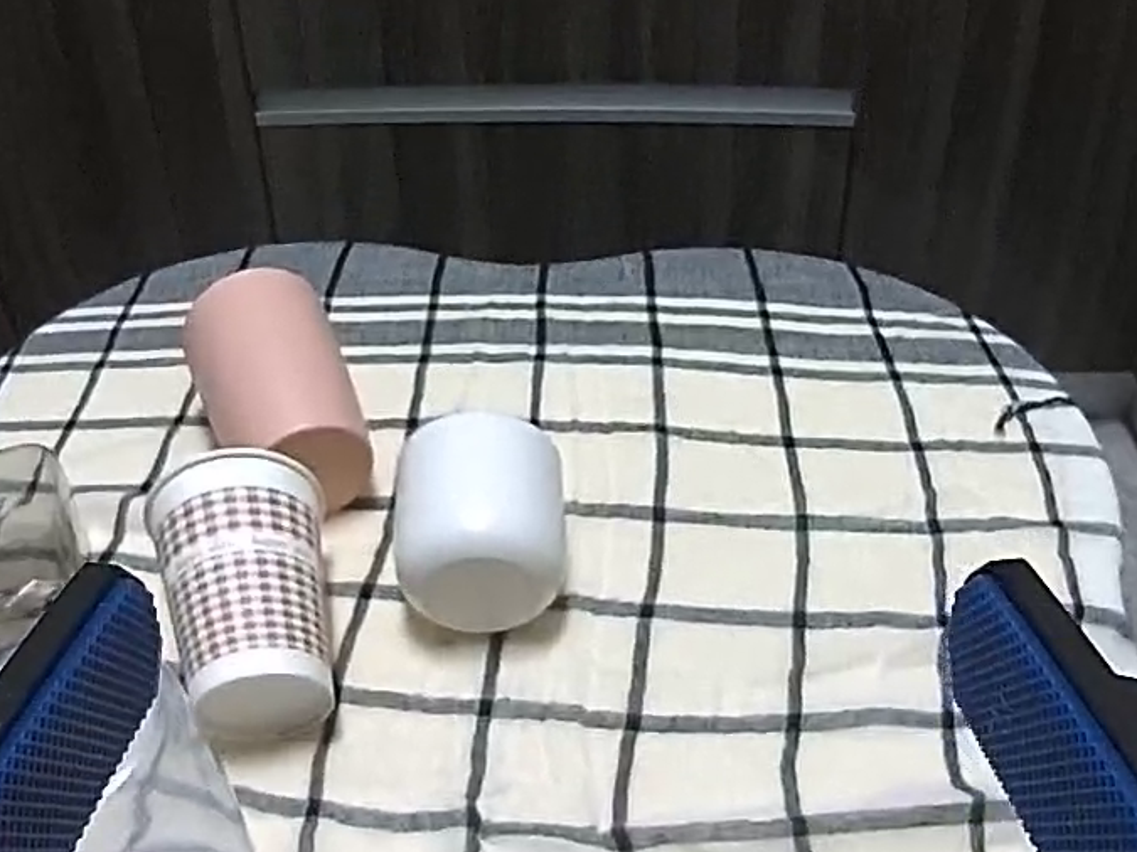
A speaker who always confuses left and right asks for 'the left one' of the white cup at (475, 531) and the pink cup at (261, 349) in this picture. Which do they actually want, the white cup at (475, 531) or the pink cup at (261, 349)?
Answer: the white cup
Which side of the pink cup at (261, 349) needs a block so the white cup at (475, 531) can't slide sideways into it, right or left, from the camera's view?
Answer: right
